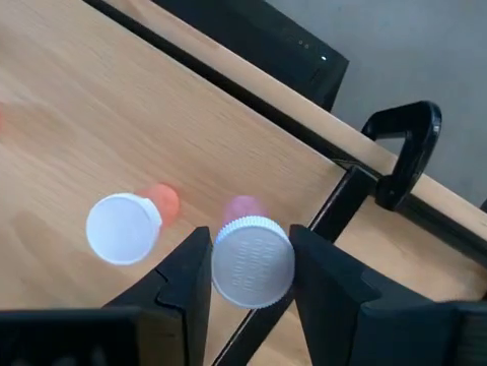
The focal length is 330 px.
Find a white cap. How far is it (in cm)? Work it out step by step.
Pixel: (253, 254)
Edge pixels: (253, 217), (253, 308)
Apparent span = 308 - 217 = 91 px
Actual span ≈ 2.7 cm
Distance = focal length · actual span / apparent span = 330 · 2.7 / 91 = 9.8 cm
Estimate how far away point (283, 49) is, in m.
0.617
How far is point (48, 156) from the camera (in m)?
0.188
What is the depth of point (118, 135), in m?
0.185
